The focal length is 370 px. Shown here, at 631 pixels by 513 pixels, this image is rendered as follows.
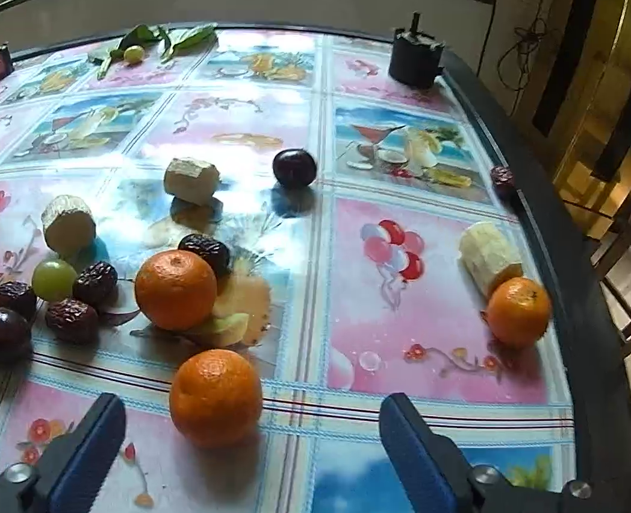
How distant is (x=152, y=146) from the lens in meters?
0.259

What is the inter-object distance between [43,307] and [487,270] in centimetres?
24.5

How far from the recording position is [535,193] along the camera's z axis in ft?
0.890

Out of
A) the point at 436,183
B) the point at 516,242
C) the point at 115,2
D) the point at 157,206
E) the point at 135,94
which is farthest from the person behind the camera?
the point at 115,2

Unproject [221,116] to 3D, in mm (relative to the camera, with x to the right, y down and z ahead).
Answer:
(-77, -123, 298)

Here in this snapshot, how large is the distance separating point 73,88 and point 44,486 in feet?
1.489

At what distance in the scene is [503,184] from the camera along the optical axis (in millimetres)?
262

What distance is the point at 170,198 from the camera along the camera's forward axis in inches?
8.78

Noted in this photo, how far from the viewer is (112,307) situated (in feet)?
0.549

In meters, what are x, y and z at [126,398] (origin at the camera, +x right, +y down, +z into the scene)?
(-0.082, 0.061, 0.138)

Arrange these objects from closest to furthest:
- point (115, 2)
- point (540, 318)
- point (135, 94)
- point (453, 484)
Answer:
point (453, 484), point (540, 318), point (135, 94), point (115, 2)

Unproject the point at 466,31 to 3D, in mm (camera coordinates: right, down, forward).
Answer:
(561, -795, 1054)

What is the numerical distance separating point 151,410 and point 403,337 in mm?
123

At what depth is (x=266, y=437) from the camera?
0.451 feet

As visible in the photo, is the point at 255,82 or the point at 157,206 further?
the point at 255,82

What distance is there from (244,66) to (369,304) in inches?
12.97

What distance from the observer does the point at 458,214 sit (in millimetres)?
248

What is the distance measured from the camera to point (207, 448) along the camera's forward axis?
13.0cm

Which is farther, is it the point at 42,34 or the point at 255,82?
the point at 42,34

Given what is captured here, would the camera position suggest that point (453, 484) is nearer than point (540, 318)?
Yes

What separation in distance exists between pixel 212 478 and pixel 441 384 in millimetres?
111

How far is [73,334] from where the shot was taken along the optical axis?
142 mm

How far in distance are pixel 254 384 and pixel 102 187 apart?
0.614 ft
